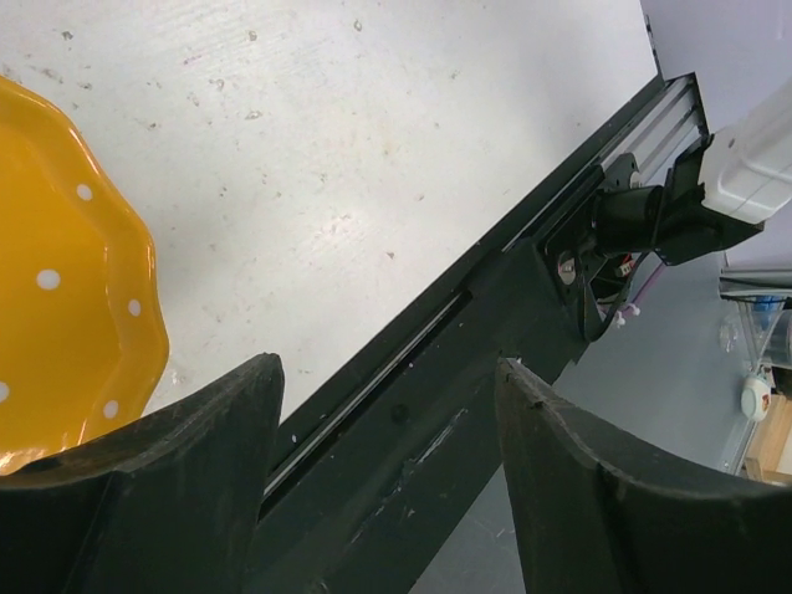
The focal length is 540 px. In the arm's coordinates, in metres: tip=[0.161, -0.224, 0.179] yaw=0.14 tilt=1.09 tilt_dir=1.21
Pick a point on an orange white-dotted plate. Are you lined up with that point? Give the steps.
Orange white-dotted plate: at (26, 338)
Where the gripper would land if lowered vertically: (176, 339)
Gap right in the image ≈ -0.069 m
Gap up in the image ≈ 0.005 m
Image right, in the arm's axes = (cos(yaw), sin(yaw)) = (cos(0.14), sin(0.14)) = (0.990, 0.140)
Image up, in the arm's axes = (-sin(yaw), cos(yaw)) = (-0.140, 0.990)
Move = gap right * image right + gap up * image up = -0.069 * (0.990, 0.140) + 0.005 * (-0.140, 0.990) = (-0.069, -0.005) m
Goal = tip + move = (0.161, -0.224) + (-0.069, -0.005) = (0.092, -0.229) m
Length of the move = sqrt((-0.069)^2 + (-0.005)^2) = 0.069 m
Lined up (within 0.02 m)? 0.069 >= 0.02, so no
